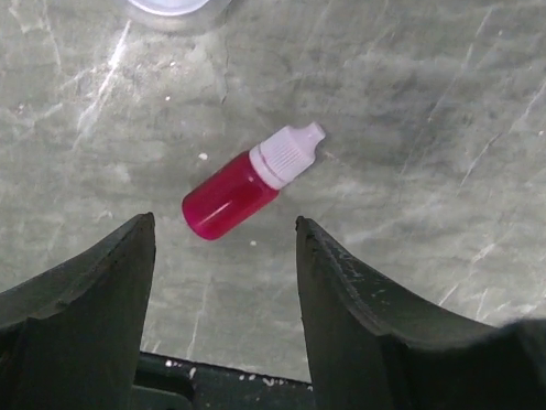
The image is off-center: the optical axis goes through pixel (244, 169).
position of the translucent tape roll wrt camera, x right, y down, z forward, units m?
(-0.020, -0.052, 0.154)
